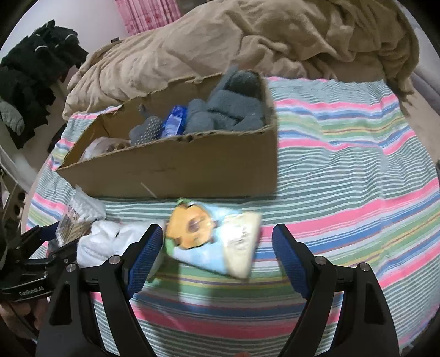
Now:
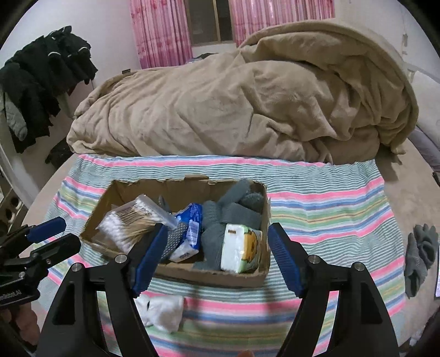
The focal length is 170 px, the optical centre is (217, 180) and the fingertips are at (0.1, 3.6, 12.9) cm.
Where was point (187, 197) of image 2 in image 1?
[171, 104]
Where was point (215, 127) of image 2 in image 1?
[204, 51]
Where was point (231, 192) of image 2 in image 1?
[219, 84]
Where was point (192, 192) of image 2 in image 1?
[178, 99]
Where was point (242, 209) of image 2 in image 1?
[233, 95]
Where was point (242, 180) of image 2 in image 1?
[231, 69]
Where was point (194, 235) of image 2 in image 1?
[174, 127]
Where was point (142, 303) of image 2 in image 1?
[110, 235]
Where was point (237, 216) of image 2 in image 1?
[226, 101]
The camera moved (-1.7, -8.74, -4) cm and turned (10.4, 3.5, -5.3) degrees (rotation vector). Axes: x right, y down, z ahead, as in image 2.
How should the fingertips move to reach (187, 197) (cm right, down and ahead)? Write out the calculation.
Match in image 1: (171, 104)
Lens distortion: too large to triangulate
Estimated depth ≈ 25.1 cm
Right of the camera ≈ -4.6 cm
Down from the camera ≈ 2.6 cm
Offset = (right, down, depth) - fingertips = (-4.6, 2.6, 25.1) - (0.1, 3.6, 12.9) = (-4.7, -1.0, 12.2) cm
Between the fingers? no
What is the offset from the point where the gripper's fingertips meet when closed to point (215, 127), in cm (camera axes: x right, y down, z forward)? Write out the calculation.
Match in image 1: (204, 51)
Lens distortion: too large to triangulate
Estimated depth ≈ 32.8 cm
Right of the camera ≈ -0.5 cm
Down from the camera ≈ -10.6 cm
Offset = (right, down, depth) - fingertips = (-0.5, -10.6, 32.8) - (0.1, 3.6, 12.9) = (-0.6, -14.2, 19.9) cm
Between the fingers? no
